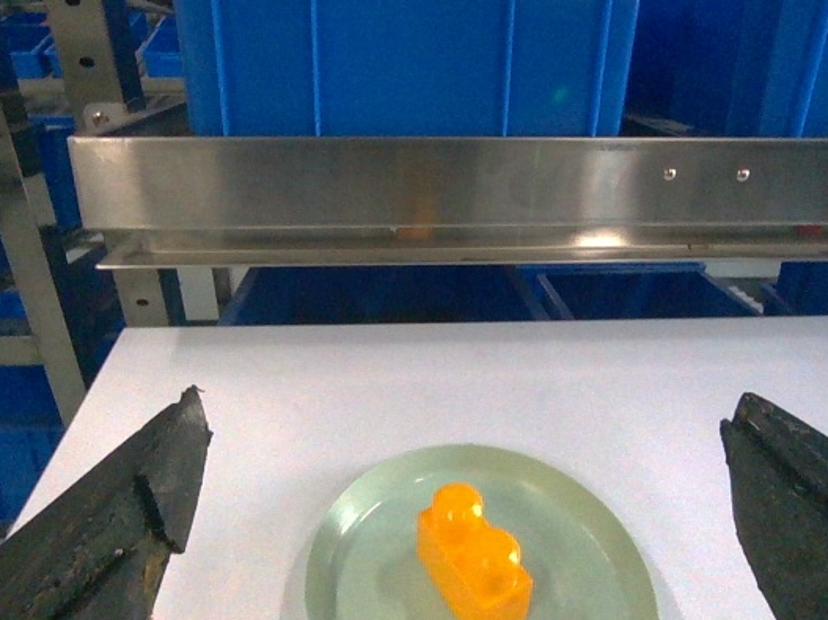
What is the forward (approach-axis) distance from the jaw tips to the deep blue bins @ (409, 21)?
about 38.2cm

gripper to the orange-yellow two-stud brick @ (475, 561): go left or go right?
right

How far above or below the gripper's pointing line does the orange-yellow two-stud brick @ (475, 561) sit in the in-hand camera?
19.9cm down

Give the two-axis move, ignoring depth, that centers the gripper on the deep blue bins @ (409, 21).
0.0cm to the left and 0.7cm up

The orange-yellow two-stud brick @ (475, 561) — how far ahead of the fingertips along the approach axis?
about 11.7cm

